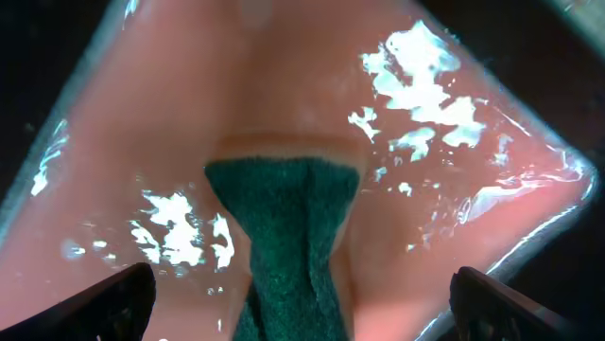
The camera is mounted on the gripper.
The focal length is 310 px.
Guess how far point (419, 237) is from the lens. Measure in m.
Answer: 0.123 metres
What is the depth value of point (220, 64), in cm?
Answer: 10.4 centimetres
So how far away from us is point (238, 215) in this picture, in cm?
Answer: 11.2 centimetres
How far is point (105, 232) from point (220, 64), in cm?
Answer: 8.2 centimetres
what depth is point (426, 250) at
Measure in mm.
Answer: 125 millimetres
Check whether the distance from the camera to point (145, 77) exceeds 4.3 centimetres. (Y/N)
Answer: Y
